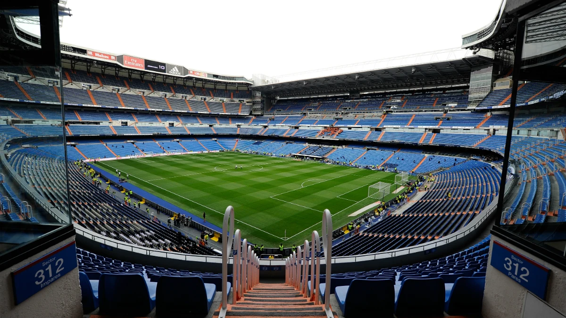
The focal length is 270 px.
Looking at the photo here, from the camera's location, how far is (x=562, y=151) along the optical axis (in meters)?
9.84

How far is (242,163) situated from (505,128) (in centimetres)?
3941

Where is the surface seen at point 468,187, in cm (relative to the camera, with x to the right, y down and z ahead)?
(1574, 245, 2259)

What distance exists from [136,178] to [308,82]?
44721 millimetres

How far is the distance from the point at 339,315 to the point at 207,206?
21497mm

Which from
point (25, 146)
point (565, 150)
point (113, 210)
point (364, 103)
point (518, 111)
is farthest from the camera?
point (364, 103)

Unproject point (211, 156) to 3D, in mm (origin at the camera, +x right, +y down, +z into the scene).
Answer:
(-14399, -567, 53188)

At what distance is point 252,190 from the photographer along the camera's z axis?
28.3 m

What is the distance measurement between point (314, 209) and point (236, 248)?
19.6 meters

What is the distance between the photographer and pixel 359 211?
22750mm

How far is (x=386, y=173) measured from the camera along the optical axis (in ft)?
128

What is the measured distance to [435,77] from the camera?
5188cm

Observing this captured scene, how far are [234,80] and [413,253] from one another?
72011 millimetres

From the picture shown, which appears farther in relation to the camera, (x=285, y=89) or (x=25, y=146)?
(x=285, y=89)

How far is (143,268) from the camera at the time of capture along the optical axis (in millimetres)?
8195

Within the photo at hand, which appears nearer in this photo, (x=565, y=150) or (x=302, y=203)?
(x=565, y=150)

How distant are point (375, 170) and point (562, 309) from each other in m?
41.1

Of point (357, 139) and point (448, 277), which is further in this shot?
point (357, 139)

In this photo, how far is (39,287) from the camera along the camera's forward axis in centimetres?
237

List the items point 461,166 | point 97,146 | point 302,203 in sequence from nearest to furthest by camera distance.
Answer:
point 302,203, point 461,166, point 97,146

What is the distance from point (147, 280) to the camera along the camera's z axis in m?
5.39

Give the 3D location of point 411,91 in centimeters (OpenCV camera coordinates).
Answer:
(2908, -1543, 6034)

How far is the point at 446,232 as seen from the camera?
14.1 m
